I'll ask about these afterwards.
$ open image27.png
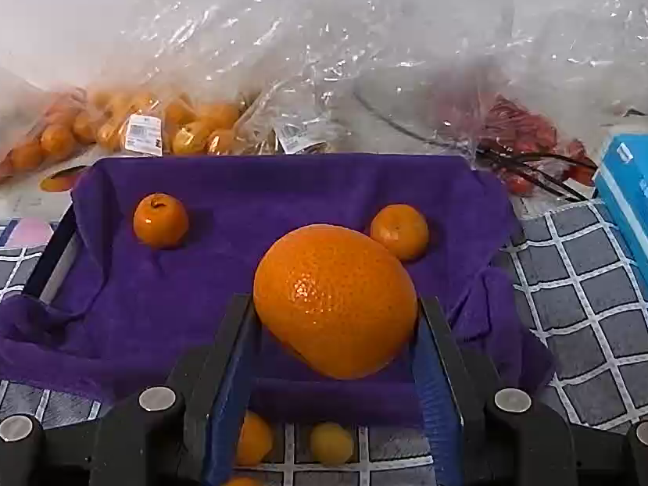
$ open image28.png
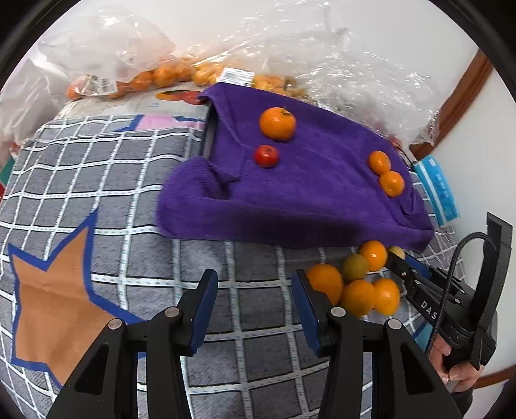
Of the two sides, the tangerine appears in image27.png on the left.
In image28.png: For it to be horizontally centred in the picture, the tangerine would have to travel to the left.
